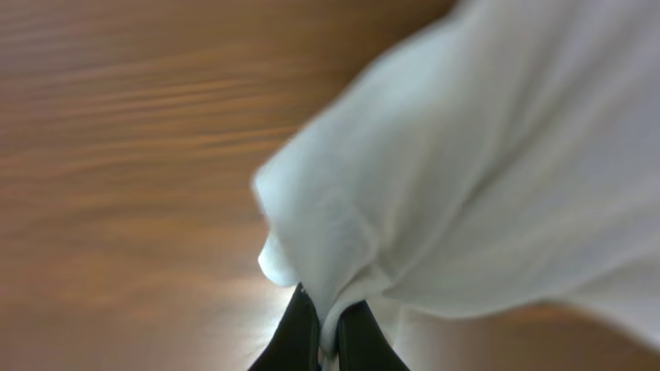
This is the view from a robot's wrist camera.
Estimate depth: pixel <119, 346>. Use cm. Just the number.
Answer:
18.2
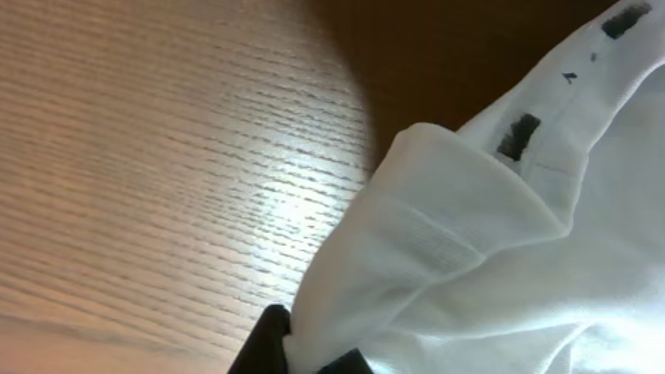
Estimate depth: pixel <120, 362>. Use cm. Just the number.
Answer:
22.1
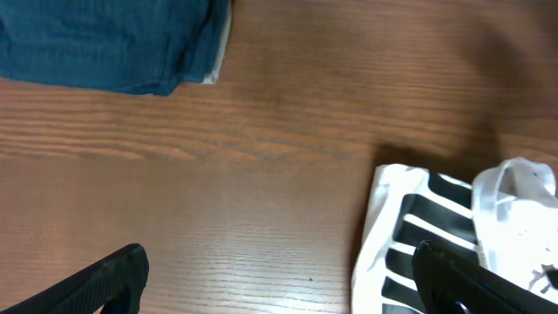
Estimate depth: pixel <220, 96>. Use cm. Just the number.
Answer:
34.1
